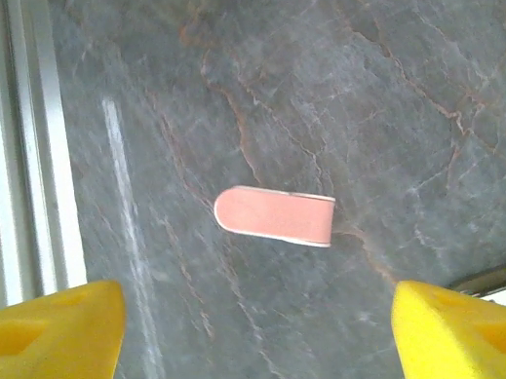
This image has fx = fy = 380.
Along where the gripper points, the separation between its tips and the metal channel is 11 cm.
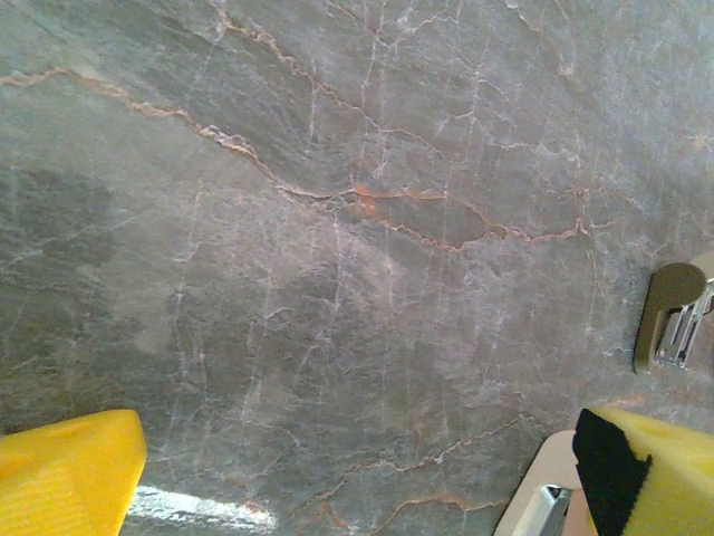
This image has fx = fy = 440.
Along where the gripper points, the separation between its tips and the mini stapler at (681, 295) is 14 cm.
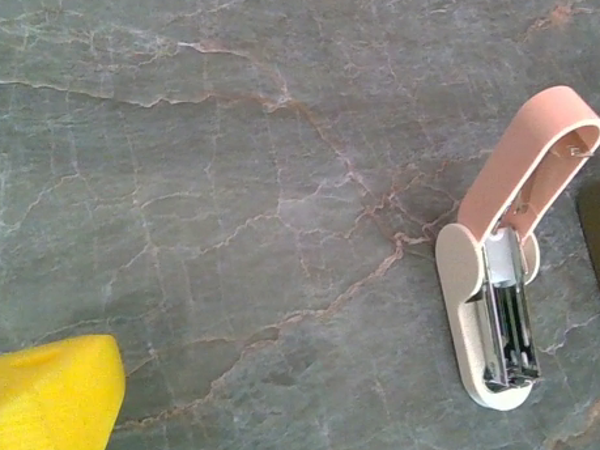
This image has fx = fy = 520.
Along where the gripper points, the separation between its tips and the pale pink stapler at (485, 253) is 8 cm.
